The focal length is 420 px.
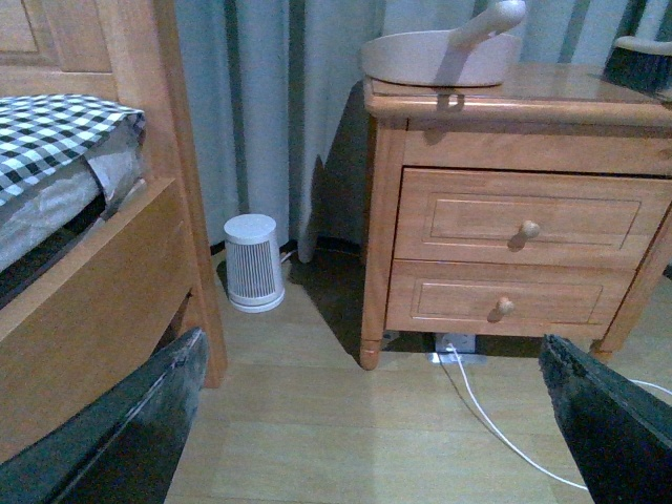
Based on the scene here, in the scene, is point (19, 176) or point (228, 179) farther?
point (228, 179)

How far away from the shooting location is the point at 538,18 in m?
0.763

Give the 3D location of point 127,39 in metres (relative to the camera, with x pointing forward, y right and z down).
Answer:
(0.435, -0.218, -0.229)

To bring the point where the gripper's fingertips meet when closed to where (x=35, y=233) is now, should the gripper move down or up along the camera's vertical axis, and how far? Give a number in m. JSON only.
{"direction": "up", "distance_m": 0.042}

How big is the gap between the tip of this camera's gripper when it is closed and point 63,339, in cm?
32.1

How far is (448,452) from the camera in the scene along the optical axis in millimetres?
655

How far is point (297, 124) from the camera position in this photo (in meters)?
0.884

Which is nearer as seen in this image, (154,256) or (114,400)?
(114,400)

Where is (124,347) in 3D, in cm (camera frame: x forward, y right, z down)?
(41.4, -21.0, 8.9)

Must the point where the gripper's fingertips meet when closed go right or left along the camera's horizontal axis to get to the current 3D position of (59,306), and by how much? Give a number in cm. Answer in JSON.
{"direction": "left", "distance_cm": 22.3}

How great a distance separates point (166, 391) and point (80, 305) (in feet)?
1.053

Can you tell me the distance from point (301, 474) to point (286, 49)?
2.510ft

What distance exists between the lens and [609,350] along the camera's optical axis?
72.6 cm

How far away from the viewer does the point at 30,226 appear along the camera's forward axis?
1.130 ft

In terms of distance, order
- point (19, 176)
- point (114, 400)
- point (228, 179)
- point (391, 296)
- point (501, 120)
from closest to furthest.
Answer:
1. point (114, 400)
2. point (19, 176)
3. point (501, 120)
4. point (391, 296)
5. point (228, 179)

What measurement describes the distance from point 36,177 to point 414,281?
513 millimetres

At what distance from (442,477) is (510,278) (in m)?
0.320

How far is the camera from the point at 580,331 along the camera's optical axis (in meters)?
0.708

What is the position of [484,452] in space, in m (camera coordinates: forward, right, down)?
(0.654, 0.234, 0.305)

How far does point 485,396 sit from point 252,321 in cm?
49.4

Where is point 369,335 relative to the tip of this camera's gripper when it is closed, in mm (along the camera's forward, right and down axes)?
(643, 51, 116)

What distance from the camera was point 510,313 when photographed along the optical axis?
698 mm

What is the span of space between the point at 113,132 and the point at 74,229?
0.109 metres

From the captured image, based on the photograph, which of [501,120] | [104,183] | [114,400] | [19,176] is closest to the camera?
[114,400]

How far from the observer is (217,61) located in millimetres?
827

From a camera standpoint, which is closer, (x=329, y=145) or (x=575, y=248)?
(x=575, y=248)

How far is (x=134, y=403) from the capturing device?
2.85 inches
